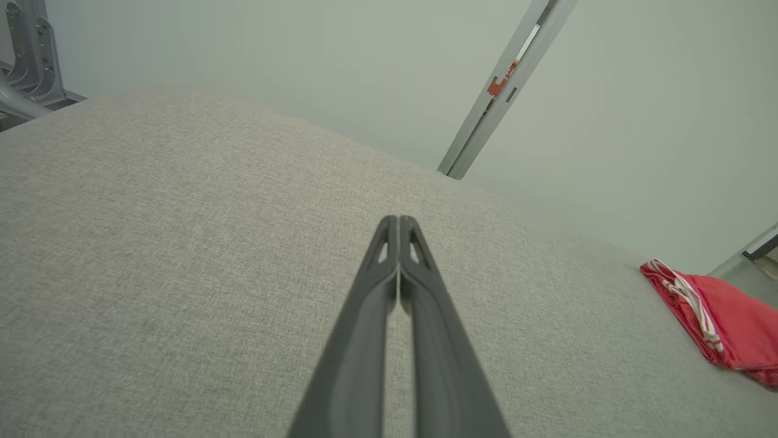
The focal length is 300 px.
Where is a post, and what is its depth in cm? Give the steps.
Pixel: (499, 97)
Edges: (490, 75), (521, 94)
Apparent span = √((521 - 490)² + (94 - 75)²) = 36 px
Real span ≈ 8.5 cm
Depth = focal length · real span / apparent span = 300 · 8.5 / 36 = 70.8 cm
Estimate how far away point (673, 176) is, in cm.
77.3
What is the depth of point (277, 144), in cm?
34.3
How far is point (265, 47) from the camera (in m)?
0.645
